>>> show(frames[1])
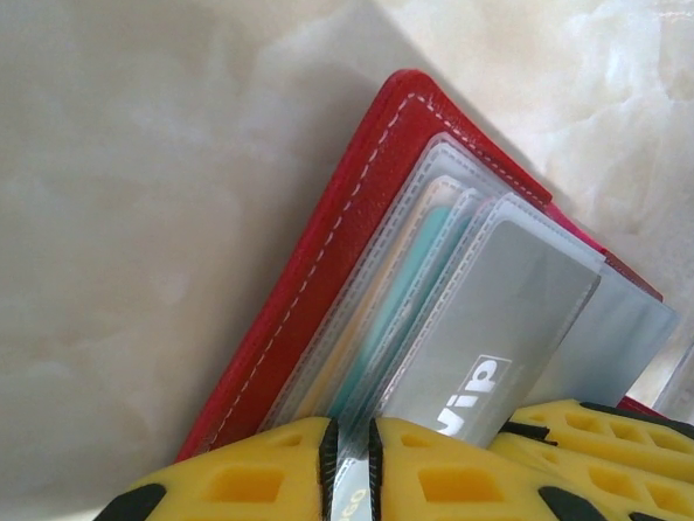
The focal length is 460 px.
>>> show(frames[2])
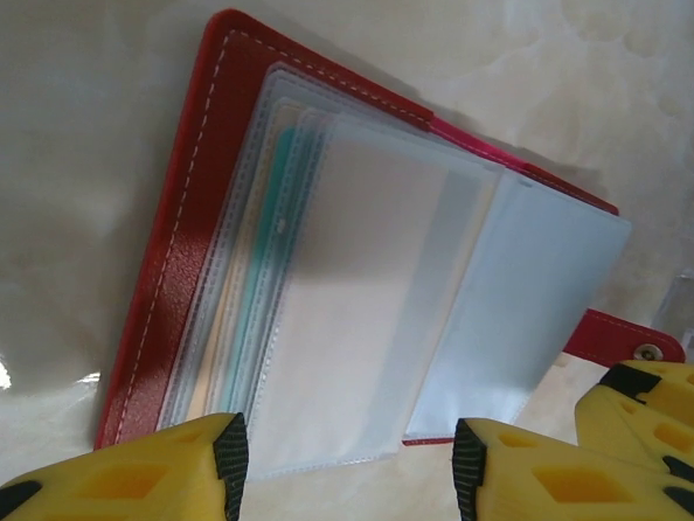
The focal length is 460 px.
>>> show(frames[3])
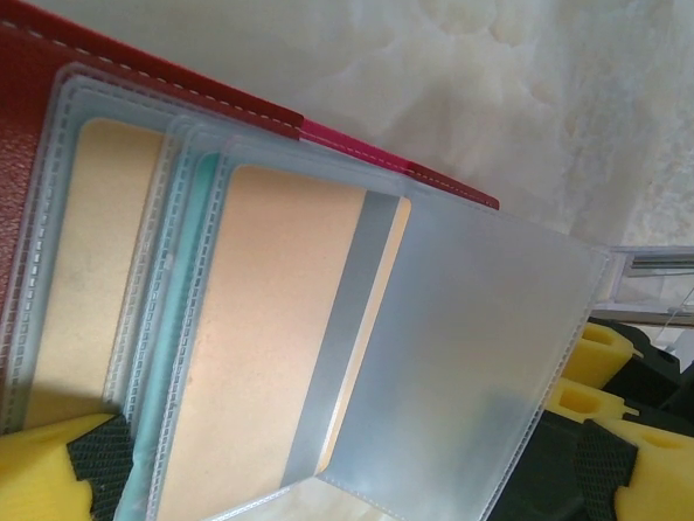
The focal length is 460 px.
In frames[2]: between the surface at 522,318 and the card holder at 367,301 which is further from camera The surface at 522,318 is farther.
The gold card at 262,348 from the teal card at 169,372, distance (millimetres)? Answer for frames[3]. Estimated: 22 millimetres.
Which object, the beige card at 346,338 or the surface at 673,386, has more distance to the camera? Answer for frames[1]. That's the surface at 673,386.
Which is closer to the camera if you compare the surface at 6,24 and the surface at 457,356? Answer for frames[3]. The nearer one is the surface at 6,24.
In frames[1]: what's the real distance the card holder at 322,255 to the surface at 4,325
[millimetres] 45 millimetres
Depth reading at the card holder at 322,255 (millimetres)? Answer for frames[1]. Its depth is about 71 millimetres.
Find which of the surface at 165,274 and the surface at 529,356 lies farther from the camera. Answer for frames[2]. The surface at 529,356 is farther.
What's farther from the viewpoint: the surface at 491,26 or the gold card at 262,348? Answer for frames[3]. That would be the surface at 491,26.
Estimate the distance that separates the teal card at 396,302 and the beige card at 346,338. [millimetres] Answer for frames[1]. ~11 millimetres
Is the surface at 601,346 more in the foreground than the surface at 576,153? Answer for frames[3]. yep
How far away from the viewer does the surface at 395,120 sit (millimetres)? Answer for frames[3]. I'd say 126 millimetres.
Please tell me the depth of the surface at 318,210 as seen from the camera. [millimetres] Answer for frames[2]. It's 100 millimetres away.
